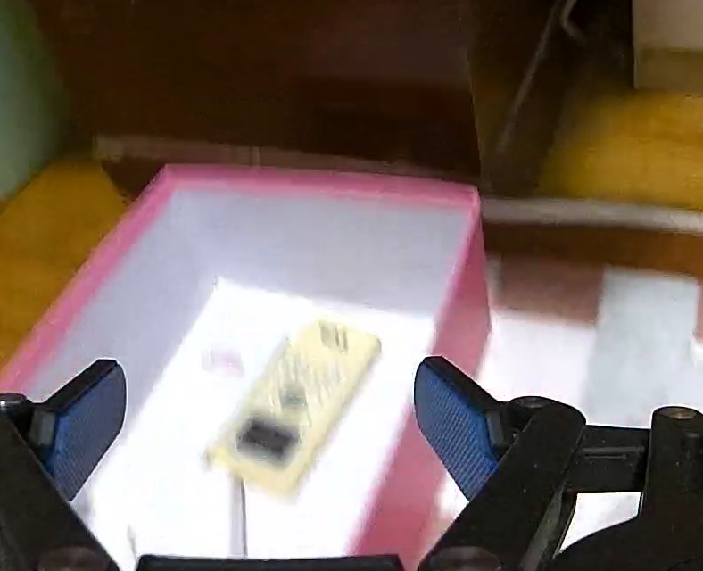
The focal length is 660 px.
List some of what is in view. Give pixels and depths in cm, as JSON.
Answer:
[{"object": "checked bench", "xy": [654, 318], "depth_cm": 37.8}]

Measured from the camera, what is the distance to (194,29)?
39.6cm

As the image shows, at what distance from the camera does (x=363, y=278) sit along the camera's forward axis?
0.408 m

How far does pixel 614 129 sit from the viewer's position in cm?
53.0

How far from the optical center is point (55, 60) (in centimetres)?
47.5

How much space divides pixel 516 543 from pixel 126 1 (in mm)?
432

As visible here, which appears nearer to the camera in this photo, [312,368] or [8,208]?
[312,368]

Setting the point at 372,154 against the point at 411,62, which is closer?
the point at 411,62

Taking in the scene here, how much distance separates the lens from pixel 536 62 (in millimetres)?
464

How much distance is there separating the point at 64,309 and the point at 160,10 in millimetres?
204

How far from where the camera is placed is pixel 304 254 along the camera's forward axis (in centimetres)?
41.2

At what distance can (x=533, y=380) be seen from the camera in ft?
1.238

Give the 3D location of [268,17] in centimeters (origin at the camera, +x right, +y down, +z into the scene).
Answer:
(-4.6, -15.6, 36.4)

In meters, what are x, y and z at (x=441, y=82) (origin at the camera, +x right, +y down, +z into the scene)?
(0.051, -0.110, 0.351)

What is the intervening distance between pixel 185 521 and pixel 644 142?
45.0 centimetres

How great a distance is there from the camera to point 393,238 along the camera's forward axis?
374 mm

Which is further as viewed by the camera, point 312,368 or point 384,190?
point 312,368

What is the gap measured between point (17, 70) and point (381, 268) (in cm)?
46.0
